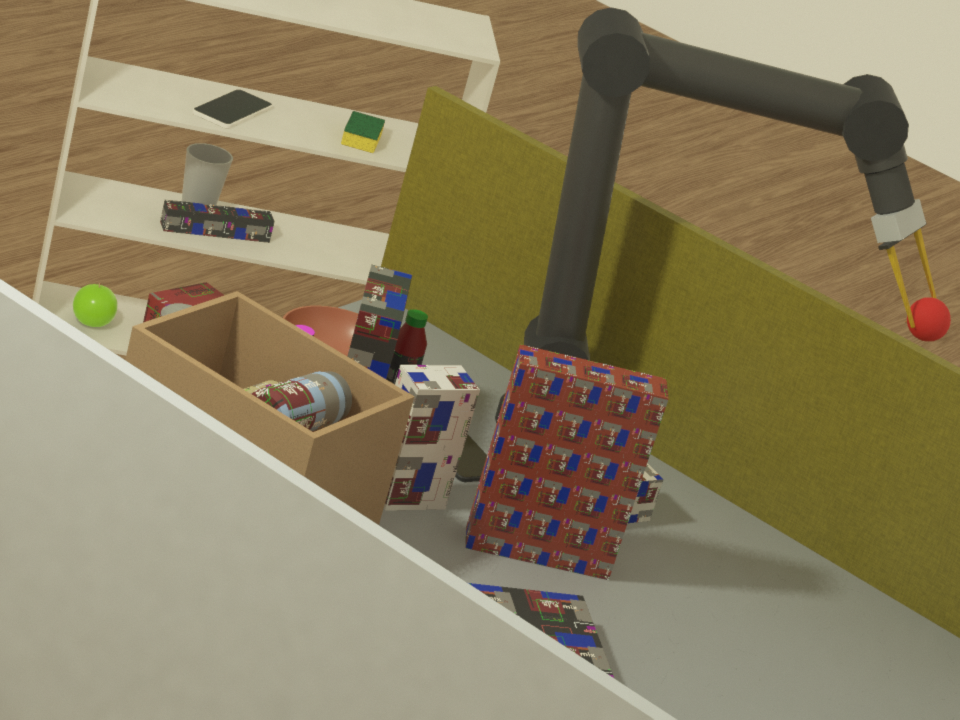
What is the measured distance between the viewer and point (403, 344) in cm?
358.1

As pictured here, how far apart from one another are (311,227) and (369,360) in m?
1.220

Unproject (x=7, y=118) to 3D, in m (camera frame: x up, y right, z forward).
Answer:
(0.599, -1.172, 6.333)

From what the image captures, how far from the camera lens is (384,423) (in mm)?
3157

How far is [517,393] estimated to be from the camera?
10.579 ft

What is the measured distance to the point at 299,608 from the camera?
2.637m

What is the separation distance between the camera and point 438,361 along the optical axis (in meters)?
3.778

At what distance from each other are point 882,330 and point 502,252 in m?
0.625

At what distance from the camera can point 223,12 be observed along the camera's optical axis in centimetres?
735.3

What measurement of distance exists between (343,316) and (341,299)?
2.184 metres

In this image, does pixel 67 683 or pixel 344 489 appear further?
pixel 344 489

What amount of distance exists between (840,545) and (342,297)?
8.421ft

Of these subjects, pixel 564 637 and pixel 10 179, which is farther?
pixel 10 179

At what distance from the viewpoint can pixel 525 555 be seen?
3334 mm

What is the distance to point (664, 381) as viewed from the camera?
3263 millimetres

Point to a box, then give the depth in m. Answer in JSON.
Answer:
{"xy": [565, 462], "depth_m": 3.270}

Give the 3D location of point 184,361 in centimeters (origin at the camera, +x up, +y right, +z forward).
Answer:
(-0.2, -36.2, 312.5)

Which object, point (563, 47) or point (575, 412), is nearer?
point (575, 412)
